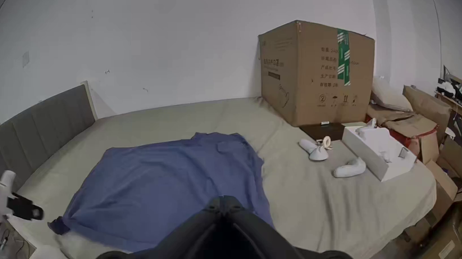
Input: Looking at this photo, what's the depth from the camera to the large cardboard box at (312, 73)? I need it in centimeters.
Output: roughly 61.6 cm
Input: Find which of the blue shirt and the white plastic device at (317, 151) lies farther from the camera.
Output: the white plastic device
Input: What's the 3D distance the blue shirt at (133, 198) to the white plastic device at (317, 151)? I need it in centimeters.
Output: roughly 59.4 cm
